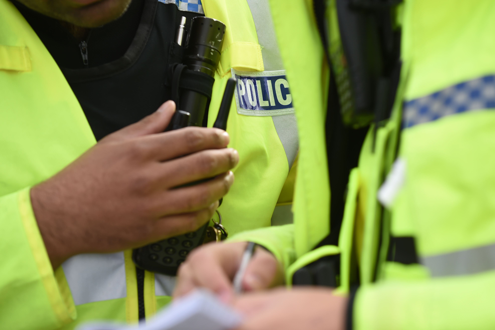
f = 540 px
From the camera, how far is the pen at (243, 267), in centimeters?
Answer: 44.3 cm.
